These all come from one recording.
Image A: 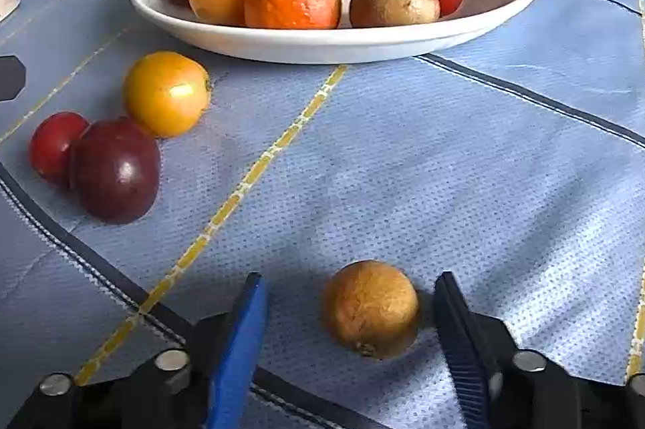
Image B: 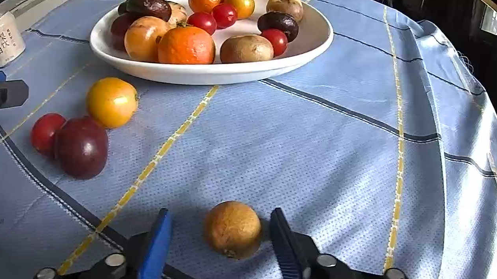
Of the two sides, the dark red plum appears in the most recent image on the left.
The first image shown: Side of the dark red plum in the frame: left.
